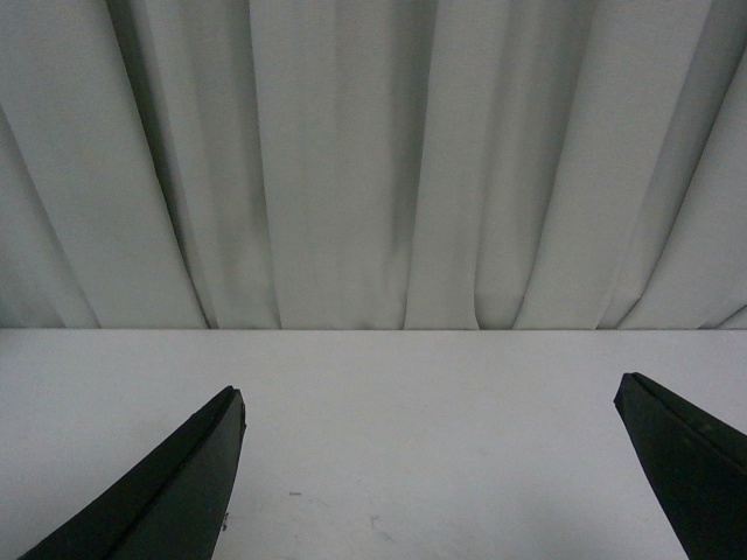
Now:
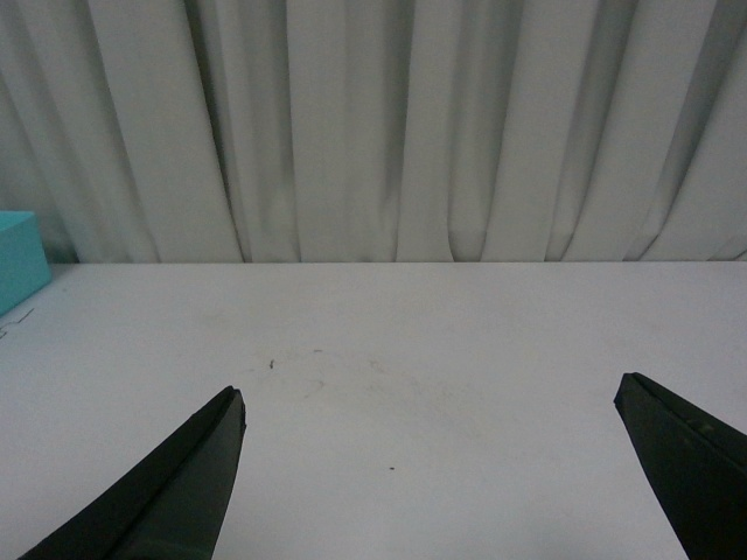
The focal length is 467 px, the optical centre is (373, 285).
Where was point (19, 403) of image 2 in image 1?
[22, 401]
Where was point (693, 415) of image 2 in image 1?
on the gripper
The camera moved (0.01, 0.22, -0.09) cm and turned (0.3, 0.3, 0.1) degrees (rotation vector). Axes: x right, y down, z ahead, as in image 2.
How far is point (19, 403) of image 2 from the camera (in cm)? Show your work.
In image 1: (22, 401)
Lens distortion: small
Without the rotation = (22, 401) rotated by (-0.3, -0.3, -0.1) degrees = (18, 405)
Shift in y = 405 - 403 = 2 px, too small to triangulate
Estimated depth ≈ 46.1 cm
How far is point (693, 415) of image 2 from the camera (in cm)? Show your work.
In image 1: it moves with the camera, so can't triangulate
Estimated depth ≈ 8.2 cm
